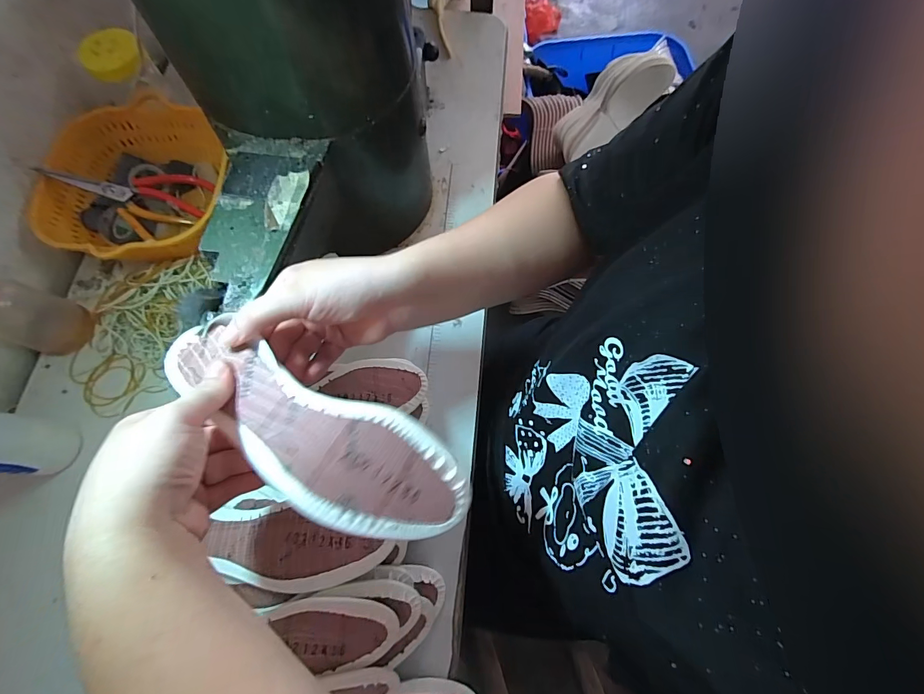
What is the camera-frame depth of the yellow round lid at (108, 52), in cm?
49.0
